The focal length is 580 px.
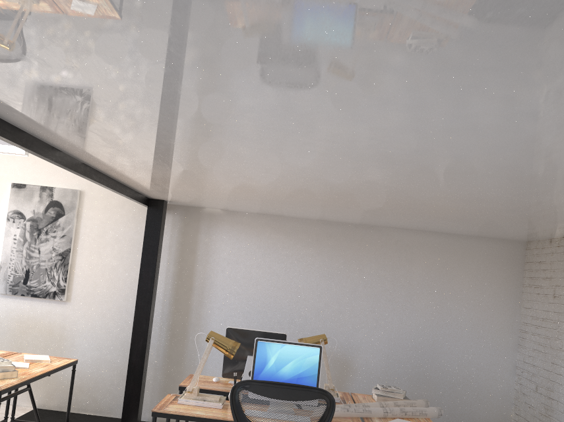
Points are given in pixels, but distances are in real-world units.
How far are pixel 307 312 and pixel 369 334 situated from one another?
68 centimetres

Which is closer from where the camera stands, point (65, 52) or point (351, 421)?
point (65, 52)

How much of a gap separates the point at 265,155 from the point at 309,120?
783 mm

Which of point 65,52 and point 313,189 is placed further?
point 313,189

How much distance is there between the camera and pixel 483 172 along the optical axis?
9.57ft

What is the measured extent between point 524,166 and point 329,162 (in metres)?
0.94

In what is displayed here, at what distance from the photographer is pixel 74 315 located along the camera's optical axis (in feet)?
20.0

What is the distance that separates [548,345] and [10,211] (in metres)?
5.50

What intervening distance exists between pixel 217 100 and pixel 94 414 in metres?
4.89

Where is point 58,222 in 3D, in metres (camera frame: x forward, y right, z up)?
(6.15, -2.37, -0.13)

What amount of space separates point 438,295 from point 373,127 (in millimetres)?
4143

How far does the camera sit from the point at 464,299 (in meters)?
6.04

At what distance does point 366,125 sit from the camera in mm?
2273

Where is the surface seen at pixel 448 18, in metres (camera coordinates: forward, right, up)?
(1.32, 0.37, 0.43)

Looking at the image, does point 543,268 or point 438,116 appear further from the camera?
point 543,268

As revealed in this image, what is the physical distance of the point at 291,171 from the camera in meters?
3.45

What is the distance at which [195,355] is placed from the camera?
6.02m

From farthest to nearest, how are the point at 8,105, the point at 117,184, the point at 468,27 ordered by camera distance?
the point at 117,184 > the point at 8,105 > the point at 468,27

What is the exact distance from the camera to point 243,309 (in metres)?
6.07

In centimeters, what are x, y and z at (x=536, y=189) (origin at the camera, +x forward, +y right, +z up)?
(321, 138, 11)

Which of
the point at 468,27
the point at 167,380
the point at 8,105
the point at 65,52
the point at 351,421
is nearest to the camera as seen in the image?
the point at 468,27

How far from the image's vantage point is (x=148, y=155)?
3417mm

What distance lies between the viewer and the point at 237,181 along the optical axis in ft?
13.3
